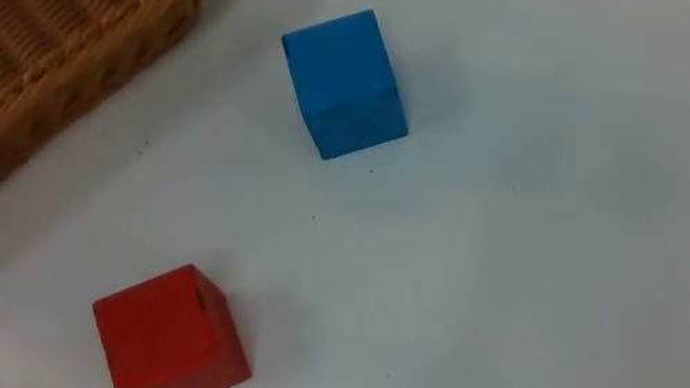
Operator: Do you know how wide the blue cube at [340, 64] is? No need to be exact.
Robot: Looks like 2 inches.
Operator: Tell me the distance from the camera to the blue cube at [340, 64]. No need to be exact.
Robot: It's roughly 16 inches from the lens.
